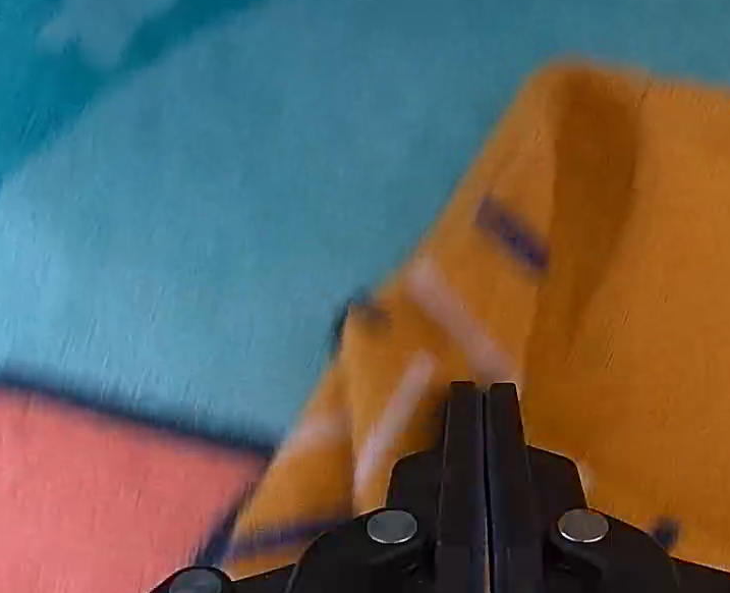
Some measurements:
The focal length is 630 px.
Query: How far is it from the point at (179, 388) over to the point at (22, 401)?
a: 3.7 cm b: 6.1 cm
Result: b
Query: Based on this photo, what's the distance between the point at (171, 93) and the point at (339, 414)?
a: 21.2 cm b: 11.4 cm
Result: b
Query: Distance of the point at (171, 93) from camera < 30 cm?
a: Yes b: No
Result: a
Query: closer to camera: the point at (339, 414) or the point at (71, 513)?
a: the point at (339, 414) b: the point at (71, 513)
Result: a
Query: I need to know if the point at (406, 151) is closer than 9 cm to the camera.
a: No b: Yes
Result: a
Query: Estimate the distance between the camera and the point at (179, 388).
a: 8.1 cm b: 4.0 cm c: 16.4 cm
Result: c
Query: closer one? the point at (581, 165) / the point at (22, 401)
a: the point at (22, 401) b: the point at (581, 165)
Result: b
